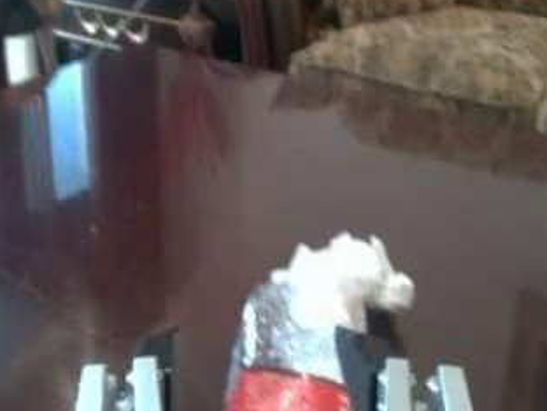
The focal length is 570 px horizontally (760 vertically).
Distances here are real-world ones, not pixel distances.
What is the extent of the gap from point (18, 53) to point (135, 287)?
954 mm

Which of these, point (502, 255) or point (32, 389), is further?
point (502, 255)

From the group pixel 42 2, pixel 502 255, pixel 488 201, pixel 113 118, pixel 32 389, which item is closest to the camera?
pixel 32 389

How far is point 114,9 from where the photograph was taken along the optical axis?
5.660ft

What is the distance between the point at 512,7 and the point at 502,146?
948 millimetres

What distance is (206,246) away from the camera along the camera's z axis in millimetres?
473

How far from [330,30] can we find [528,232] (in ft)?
2.882

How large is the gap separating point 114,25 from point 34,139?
1.172m

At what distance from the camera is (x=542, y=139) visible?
722 millimetres

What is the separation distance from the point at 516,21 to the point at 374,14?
341 millimetres

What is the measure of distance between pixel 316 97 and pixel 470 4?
0.939 metres

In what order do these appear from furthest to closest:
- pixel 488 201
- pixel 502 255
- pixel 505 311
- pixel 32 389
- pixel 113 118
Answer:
pixel 113 118, pixel 488 201, pixel 502 255, pixel 505 311, pixel 32 389

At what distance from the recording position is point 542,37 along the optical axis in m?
1.299

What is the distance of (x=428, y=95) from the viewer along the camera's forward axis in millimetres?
1126

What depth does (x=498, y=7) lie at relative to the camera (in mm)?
1532

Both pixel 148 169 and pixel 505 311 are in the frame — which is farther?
pixel 148 169

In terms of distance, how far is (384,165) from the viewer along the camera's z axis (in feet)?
2.077

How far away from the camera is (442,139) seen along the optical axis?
0.711m

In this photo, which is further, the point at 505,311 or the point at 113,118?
the point at 113,118

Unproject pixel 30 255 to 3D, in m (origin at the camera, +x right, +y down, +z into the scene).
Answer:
(-0.195, 0.030, 0.445)

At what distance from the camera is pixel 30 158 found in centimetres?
60.2

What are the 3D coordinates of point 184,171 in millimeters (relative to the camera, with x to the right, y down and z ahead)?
(-94, -27, 595)

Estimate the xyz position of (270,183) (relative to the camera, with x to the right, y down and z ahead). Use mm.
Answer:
(-4, -17, 583)
